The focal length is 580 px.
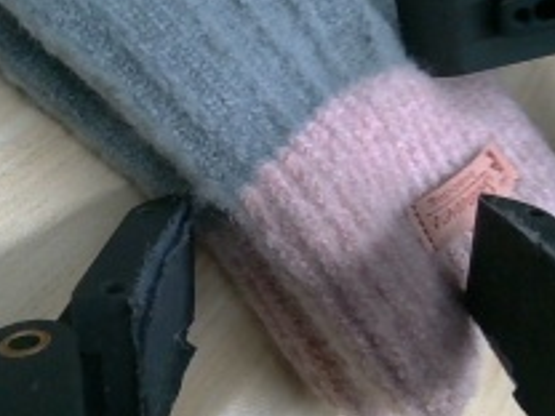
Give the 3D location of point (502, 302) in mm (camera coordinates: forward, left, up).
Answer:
(90, -35, -15)

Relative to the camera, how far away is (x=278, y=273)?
10.6 centimetres

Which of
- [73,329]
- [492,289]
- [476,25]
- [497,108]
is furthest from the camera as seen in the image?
[497,108]

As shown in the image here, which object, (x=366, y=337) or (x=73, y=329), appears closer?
(x=73, y=329)

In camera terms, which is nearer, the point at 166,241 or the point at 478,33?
the point at 166,241

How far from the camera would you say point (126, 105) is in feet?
0.32

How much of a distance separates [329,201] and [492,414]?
81mm

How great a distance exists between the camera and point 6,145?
0.319 feet

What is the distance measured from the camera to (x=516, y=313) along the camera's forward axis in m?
0.09

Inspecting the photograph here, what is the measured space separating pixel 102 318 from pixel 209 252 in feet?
0.16

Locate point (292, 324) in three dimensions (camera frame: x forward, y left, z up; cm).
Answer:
(11.0, -0.3, -2.2)

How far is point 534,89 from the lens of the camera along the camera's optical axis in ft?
0.69

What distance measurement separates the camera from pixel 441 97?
12.9cm

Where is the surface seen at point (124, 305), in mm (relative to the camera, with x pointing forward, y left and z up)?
(64, 17, -11)

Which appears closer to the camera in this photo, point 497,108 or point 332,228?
point 332,228

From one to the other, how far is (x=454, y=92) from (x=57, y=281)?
0.09m

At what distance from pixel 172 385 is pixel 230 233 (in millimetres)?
36

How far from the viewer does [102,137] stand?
0.341ft

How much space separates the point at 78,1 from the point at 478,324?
0.289ft

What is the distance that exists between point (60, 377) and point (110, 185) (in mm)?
54

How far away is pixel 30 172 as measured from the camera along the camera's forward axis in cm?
9.8

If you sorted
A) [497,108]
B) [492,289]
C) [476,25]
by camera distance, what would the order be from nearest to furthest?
[492,289] < [476,25] < [497,108]

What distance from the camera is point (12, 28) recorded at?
0.10 meters
